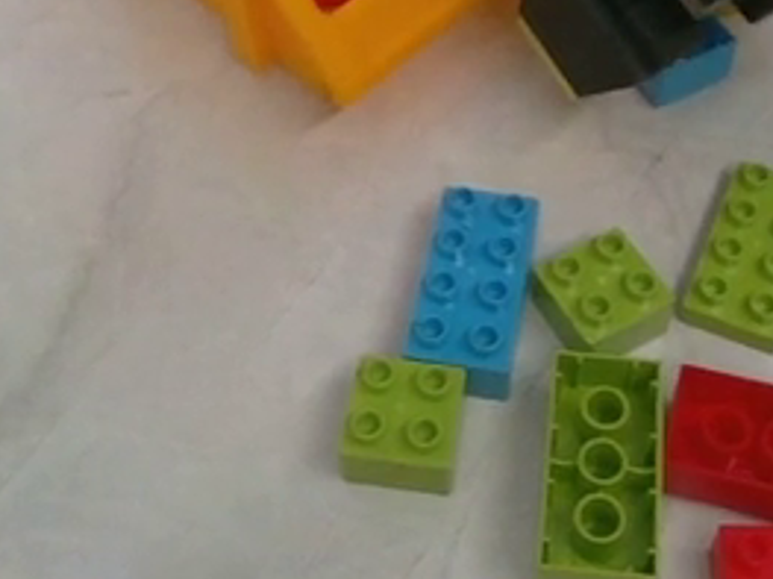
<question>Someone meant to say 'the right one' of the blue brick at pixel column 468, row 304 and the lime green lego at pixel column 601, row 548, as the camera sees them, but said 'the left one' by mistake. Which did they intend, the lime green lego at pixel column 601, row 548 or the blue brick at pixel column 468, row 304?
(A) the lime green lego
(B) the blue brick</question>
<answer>(A) the lime green lego</answer>
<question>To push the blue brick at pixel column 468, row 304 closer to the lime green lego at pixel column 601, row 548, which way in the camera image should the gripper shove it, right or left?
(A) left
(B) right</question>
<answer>(B) right</answer>
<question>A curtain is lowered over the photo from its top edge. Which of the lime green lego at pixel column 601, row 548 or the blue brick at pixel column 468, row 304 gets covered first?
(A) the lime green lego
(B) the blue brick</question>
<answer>(B) the blue brick</answer>
